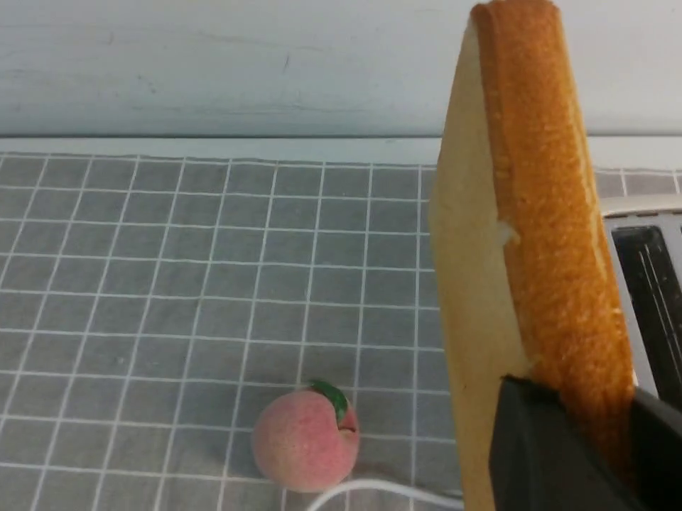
- distance camera the spot at (626, 430)
(in mm) Just the number.
= 104
- Estimate, in the real 3D scene, the distance from the spot at (564, 236) to the spot at (99, 250). (in mm) Just the number.
= 533
- Please report the distance between the lens and the spot at (565, 370). (in mm) Just the number.
= 98
- am i right that the spot at (564, 236) is further from camera than the spot at (98, 257)
= no
- I'd like the distance from the camera to the spot at (141, 34). (in mm) Just the number.
= 539
- What distance separates the spot at (1, 64) from the camera in mm? Just the number.
= 574
- What depth would a depth sensor at the camera report for the spot at (99, 250) in mm? Just the number.
= 573
